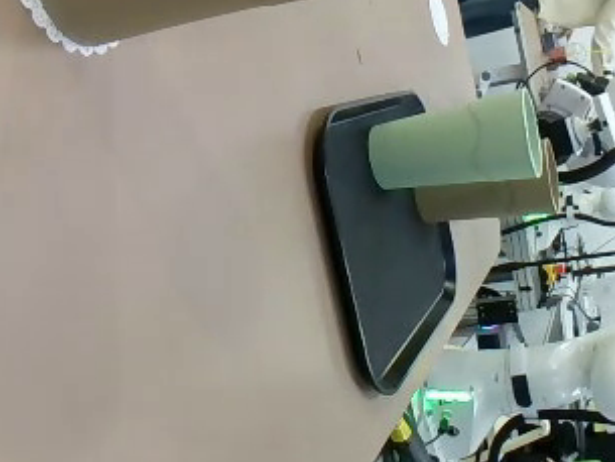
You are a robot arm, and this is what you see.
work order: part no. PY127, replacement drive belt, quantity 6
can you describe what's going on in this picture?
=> a sideways view of a table with a green cup and a brownish cup on a black tray, with white robotic equipment and cables in the background.
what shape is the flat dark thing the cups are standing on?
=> rectangular with rounded corners
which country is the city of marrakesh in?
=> morocco
Looking at this photo, would you say point (339, 408) is nearer to the camera than point (210, 243)? (Y/N)
=> N
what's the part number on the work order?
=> the part number is PY127.
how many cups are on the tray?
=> there are two cups on the tray.
